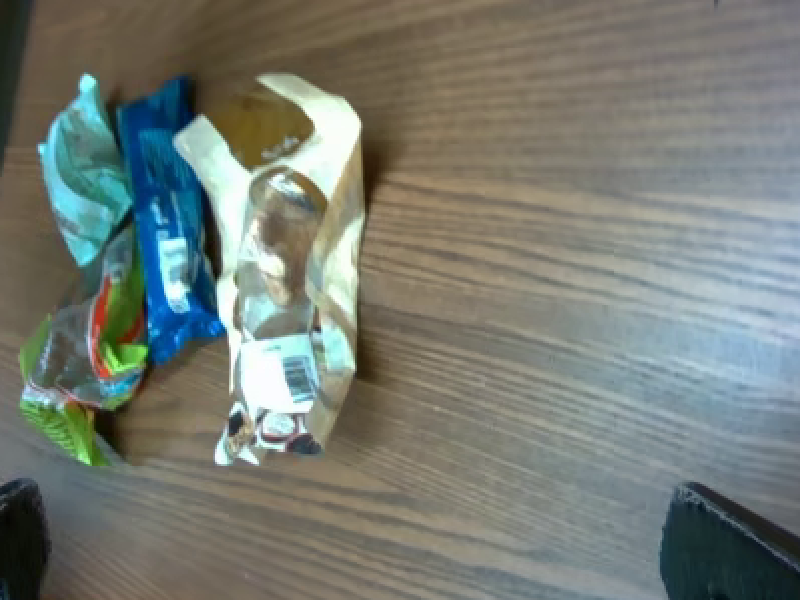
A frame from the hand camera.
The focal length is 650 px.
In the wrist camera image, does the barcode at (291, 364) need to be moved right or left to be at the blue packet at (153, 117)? left
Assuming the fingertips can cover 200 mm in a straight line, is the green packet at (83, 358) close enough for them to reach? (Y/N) N
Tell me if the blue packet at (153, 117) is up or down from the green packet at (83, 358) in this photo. up
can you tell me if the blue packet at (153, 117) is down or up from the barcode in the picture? up
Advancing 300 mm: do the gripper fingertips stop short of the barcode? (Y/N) N
